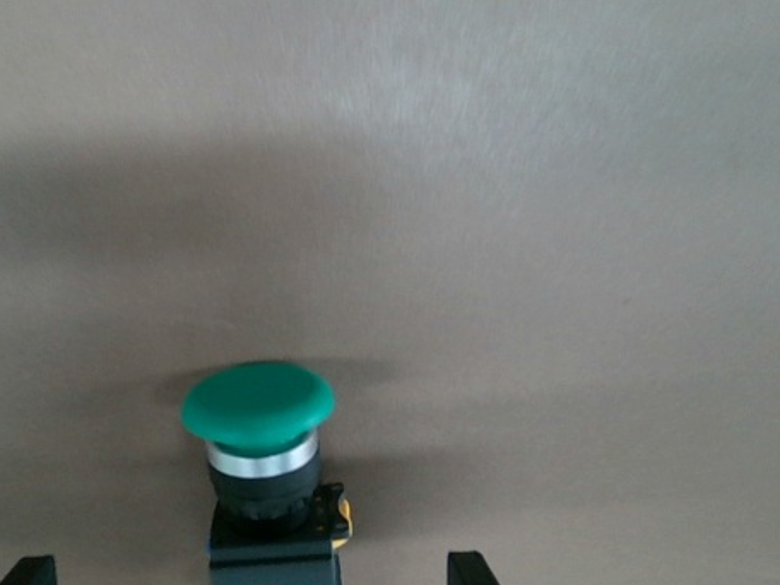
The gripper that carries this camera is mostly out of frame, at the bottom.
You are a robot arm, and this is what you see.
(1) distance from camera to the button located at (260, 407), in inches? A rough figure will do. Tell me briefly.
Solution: About 7 inches from the camera.
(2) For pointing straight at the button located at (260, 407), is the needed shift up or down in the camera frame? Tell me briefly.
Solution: Needs to go up.
